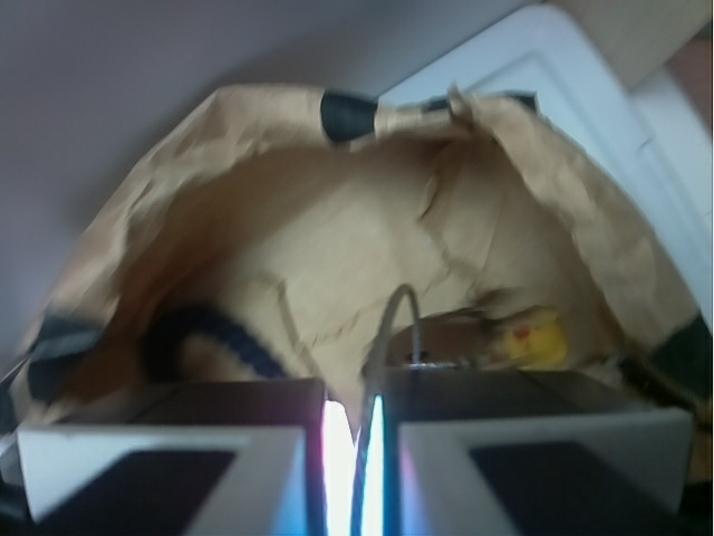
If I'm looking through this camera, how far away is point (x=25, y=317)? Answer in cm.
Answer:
About 24.3 centimeters
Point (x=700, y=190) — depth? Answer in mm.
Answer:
About 195 millimeters
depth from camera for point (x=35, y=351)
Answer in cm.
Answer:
About 13.5 centimeters
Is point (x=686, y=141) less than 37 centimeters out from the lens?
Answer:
Yes
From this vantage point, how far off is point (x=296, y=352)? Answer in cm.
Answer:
About 23.2 centimeters
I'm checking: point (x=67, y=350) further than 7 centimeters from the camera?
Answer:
Yes
